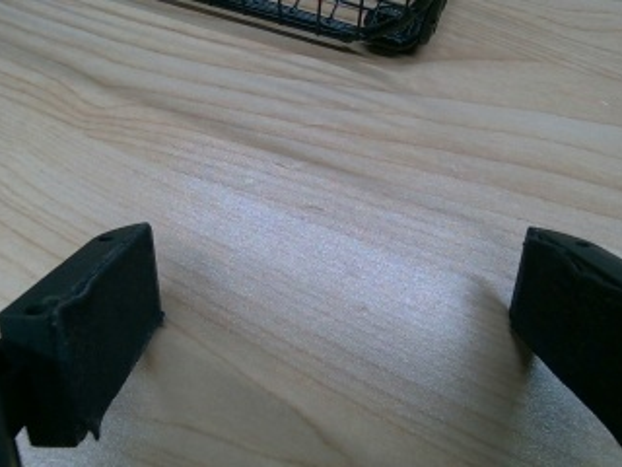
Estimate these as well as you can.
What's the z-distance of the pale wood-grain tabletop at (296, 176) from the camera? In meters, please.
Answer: 0.117 meters.
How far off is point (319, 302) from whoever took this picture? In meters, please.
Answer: 0.101 meters.
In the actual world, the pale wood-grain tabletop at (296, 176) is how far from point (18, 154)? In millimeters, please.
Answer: 79 millimeters.
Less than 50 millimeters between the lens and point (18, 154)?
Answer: No.
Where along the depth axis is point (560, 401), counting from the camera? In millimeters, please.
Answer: 94 millimeters.
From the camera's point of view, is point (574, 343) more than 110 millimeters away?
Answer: No.
